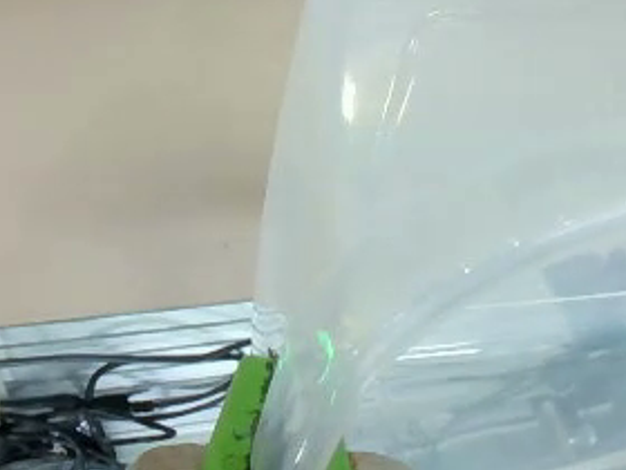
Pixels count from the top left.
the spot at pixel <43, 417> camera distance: 698 mm
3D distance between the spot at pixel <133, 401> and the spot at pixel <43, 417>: 86 mm
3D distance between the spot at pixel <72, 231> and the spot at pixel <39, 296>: 51 mm
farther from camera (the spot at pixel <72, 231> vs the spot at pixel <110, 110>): The spot at pixel <72, 231>
